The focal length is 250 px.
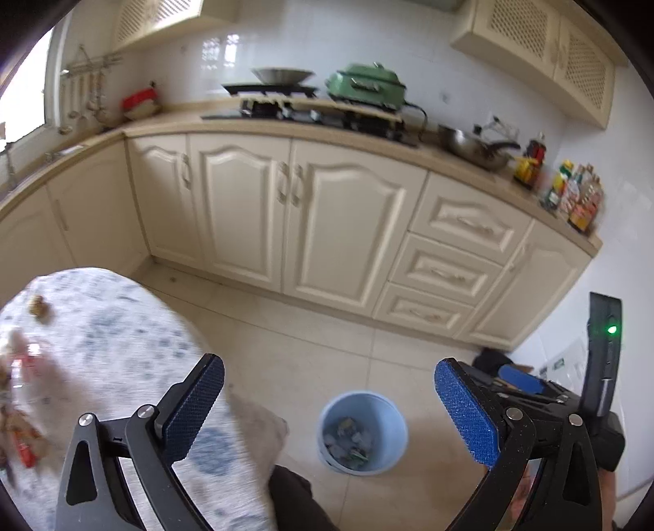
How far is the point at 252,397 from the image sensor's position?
2.632 ft

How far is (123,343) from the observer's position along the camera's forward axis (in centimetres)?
19.0

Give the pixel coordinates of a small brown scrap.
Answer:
(39, 306)

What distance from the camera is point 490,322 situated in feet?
3.083

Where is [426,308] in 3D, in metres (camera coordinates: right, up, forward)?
(0.385, -0.086, 0.967)

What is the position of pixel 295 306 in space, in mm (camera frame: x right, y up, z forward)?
(-143, -91, 1128)

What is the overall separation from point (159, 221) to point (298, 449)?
1.077 meters

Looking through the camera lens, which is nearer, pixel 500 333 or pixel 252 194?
pixel 252 194

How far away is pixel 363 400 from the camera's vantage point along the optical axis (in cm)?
69.1

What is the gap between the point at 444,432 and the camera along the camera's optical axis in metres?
0.784

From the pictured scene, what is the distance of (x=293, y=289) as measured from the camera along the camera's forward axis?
106.2 centimetres

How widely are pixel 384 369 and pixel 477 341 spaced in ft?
1.562

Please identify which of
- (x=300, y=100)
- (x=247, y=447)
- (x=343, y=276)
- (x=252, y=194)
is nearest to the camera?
(x=247, y=447)

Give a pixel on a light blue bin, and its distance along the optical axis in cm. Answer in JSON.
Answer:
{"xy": [362, 433], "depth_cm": 71.9}

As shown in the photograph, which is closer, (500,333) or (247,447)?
(247,447)

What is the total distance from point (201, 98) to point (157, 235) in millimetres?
791

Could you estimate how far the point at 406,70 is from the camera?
78.0cm

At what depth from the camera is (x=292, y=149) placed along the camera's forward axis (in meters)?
0.674

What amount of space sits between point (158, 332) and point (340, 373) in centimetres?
80.0
